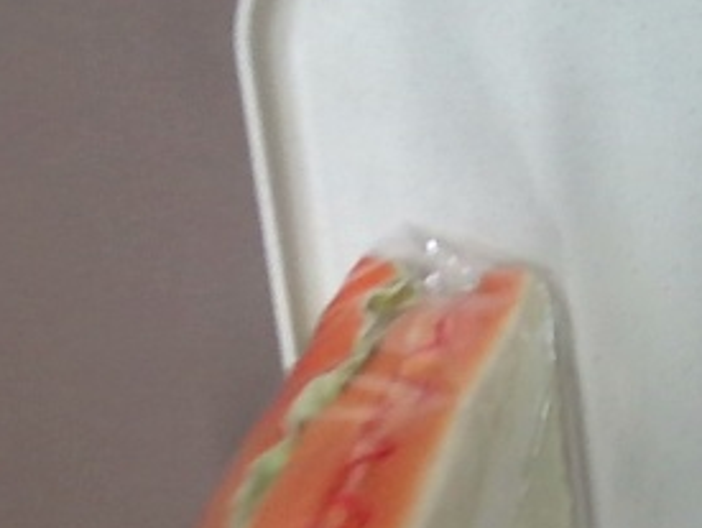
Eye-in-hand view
1. Is it the case that the spot at (445, 503) lies farther from the camera than the spot at (228, 368)?
no
2. Which is farther away in this picture, the spot at (289, 281) or the spot at (361, 424)? Answer in a sentence.
Between the spot at (289, 281) and the spot at (361, 424), the object deeper in the scene is the spot at (289, 281).
3. Tell me how far into the scene the spot at (192, 343) sits, measured from the camera. In millimetres, please. Answer in a sentence.
The z-distance from the camera to the spot at (192, 343) is 258 mm.
4. what is distance of the spot at (613, 320) to the camera
In millimetres, please. Answer in a sentence.
Along the camera's viewing axis, the spot at (613, 320) is 232 mm out.
5. From where this photo was taken, how far away is the spot at (210, 47) in millimetres? Answer in a sentence.
From the viewpoint of this photo, the spot at (210, 47) is 253 mm away.
6. How far is the spot at (361, 424) located from the spot at (613, 320) in millimetres? Answer in a sentence.
The spot at (613, 320) lies at a distance from the spot at (361, 424) of about 79 mm.
7. Please estimate how far the spot at (192, 343) lies from the spot at (228, 368). In millimetres, please. Answer in a sentence.
Going straight from the spot at (192, 343) to the spot at (228, 368) covers 12 mm.
